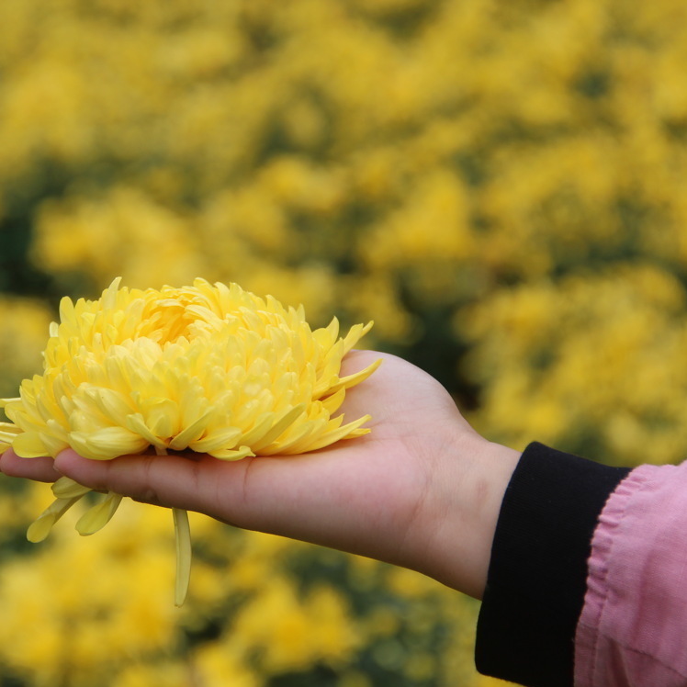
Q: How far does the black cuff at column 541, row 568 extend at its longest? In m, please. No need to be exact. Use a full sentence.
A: A ruler laid along the black cuff at column 541, row 568 would read about 0.07 metres.
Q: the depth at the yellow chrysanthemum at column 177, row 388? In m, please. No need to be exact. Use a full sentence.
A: The range from the camera to the yellow chrysanthemum at column 177, row 388 is 0.45 metres.
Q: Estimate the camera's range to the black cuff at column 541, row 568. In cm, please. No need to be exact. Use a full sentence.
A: The depth of the black cuff at column 541, row 568 is 42 centimetres.
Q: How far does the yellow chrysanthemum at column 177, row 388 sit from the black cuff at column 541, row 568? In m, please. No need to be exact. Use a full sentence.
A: Going straight from the black cuff at column 541, row 568 to the yellow chrysanthemum at column 177, row 388 covers 0.13 metres.
